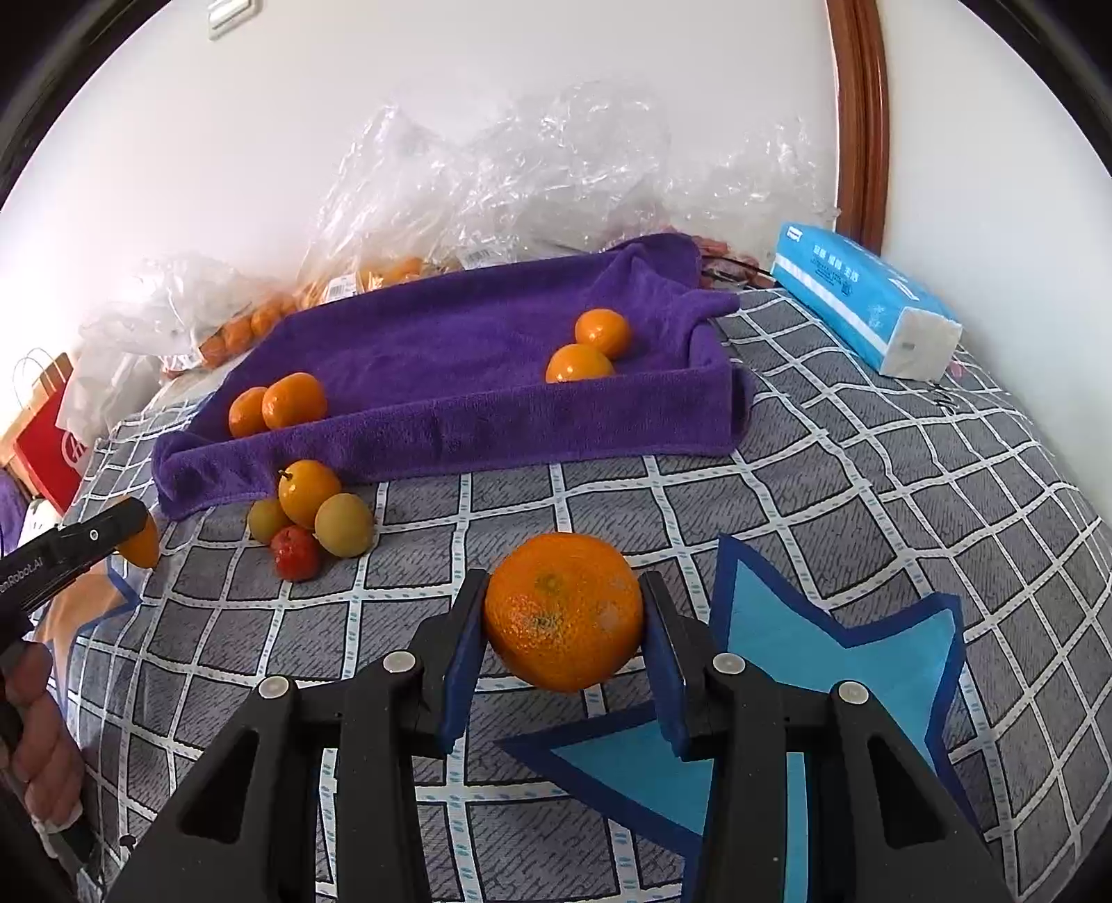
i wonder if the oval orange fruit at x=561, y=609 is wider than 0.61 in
yes
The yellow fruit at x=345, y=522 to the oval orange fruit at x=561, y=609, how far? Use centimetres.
11.3 cm
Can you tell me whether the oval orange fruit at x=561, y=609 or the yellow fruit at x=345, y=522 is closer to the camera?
the oval orange fruit
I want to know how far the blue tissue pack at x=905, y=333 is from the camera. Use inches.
7.8 in
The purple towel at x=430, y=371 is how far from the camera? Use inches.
10.5 in
